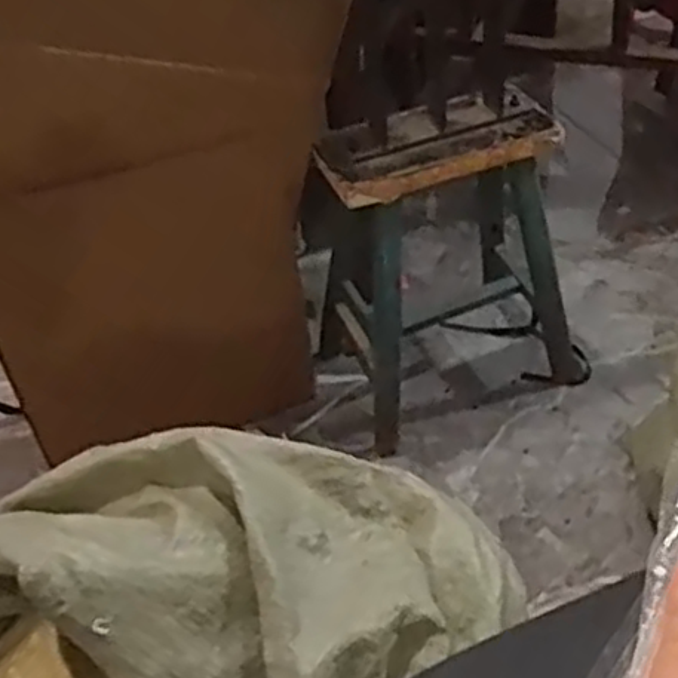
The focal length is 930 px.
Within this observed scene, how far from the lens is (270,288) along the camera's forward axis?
1571mm

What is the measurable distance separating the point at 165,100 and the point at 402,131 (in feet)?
1.133

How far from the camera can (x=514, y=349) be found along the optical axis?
173.7 centimetres

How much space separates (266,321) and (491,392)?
0.423 m

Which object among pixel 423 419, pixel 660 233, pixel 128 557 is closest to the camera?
pixel 128 557

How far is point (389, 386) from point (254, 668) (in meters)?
0.876

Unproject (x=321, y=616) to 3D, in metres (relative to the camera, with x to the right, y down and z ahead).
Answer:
(-0.011, 0.207, 0.724)

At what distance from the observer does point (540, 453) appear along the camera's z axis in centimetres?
153.9

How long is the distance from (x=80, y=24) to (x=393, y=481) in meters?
0.720

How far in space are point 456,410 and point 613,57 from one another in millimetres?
985

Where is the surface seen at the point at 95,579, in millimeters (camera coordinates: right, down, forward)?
(-173, 172, 711)

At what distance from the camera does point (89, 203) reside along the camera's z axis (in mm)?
1353

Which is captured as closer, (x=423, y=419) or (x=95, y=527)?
(x=95, y=527)

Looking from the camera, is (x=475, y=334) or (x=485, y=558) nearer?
(x=485, y=558)

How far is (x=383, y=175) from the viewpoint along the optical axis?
4.286 ft

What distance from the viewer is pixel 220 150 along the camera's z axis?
1.371m

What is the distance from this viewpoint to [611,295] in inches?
74.53

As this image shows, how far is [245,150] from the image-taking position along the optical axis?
4.540 feet

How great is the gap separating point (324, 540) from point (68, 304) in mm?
820

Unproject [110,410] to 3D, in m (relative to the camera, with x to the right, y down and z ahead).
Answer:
(-0.372, 0.113, 1.595)

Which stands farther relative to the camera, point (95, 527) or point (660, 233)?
point (660, 233)

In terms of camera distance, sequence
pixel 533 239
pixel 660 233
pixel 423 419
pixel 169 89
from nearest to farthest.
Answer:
pixel 169 89 < pixel 533 239 < pixel 423 419 < pixel 660 233

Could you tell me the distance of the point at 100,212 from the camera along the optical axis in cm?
136.9
